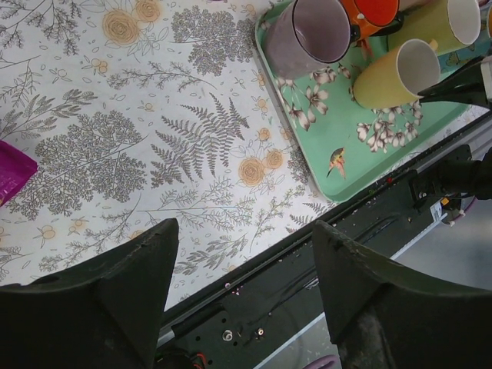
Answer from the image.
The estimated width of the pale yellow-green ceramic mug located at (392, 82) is 7.7 centimetres.
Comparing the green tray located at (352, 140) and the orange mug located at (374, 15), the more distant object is the green tray.
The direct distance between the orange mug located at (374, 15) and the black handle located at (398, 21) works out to 6.6 centimetres.
